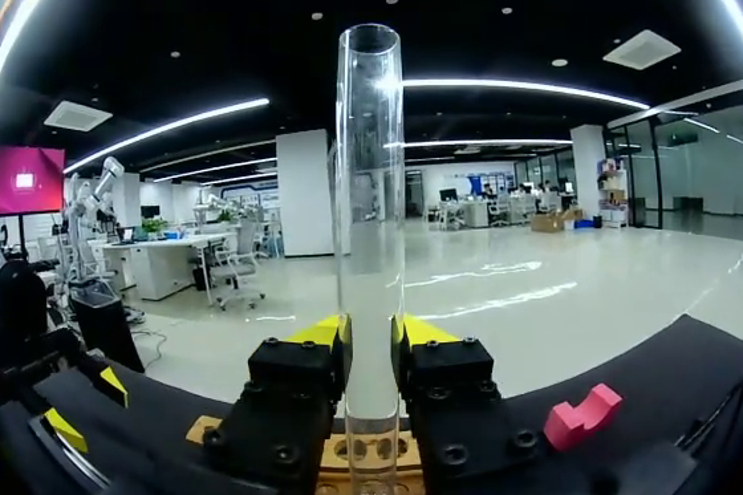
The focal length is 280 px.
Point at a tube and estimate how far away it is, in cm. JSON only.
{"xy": [368, 108], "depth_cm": 8.9}
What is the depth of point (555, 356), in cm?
137.1
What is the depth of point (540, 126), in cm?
491.4
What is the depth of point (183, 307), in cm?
243.0
